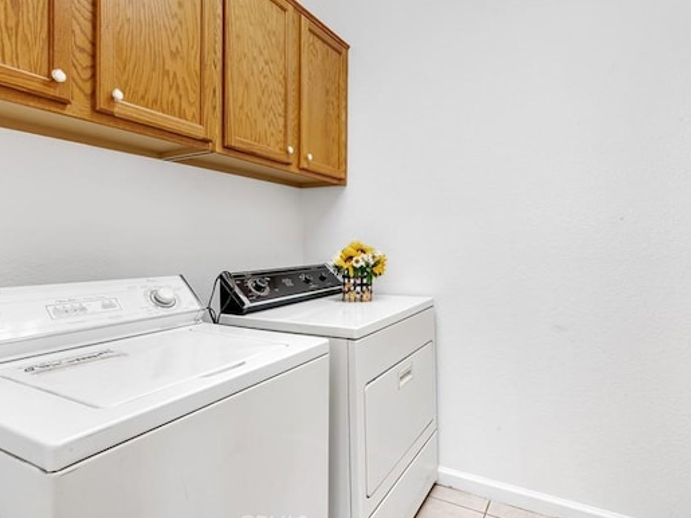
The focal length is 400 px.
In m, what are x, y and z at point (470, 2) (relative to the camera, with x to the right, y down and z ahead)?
(0.60, -1.23, 1.83)

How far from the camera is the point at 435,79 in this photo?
1.94 m

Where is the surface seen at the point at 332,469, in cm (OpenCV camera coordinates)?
(-4, 67, 131)

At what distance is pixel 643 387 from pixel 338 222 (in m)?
1.60

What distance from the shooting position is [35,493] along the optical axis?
62 cm

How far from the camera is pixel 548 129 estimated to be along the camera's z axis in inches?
65.8

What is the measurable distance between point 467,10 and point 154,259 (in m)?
1.80

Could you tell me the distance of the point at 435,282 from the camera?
196 cm

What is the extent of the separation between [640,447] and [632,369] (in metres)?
0.31

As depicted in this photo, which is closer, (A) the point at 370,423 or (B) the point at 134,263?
(A) the point at 370,423

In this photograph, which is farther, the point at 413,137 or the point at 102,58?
the point at 413,137

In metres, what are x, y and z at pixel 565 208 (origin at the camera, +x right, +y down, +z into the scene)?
(0.95, -0.22, 1.65)

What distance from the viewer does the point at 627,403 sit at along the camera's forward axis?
1550mm

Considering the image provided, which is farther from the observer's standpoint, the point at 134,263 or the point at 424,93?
the point at 424,93

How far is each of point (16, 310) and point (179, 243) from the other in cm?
70

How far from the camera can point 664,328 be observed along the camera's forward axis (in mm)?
1474

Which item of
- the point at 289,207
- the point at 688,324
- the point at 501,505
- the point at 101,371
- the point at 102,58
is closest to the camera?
the point at 101,371

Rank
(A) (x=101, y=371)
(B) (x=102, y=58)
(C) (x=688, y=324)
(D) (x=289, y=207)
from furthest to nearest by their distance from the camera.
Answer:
(D) (x=289, y=207)
(C) (x=688, y=324)
(B) (x=102, y=58)
(A) (x=101, y=371)

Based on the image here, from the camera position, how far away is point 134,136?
1.38 m

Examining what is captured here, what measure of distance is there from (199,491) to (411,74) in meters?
1.94

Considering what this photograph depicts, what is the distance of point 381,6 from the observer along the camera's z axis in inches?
82.0

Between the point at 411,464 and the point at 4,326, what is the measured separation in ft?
4.67

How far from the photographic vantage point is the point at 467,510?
1750mm
